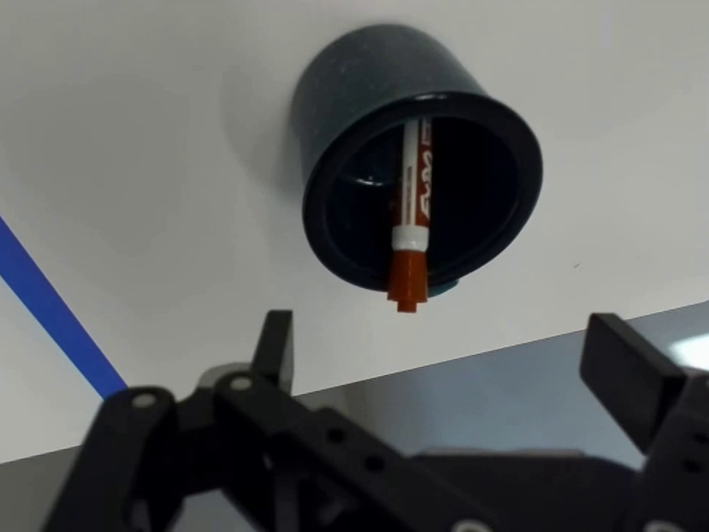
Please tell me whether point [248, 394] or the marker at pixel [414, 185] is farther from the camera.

The marker at pixel [414, 185] is the more distant one.

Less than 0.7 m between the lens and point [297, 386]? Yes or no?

yes

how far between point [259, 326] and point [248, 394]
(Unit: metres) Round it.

About 0.28 m apart.

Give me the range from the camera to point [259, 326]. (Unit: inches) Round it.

Its depth is about 15 in.

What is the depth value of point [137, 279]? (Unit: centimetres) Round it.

Estimated at 34 cm.

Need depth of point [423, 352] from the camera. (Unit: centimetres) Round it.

45 cm from the camera.

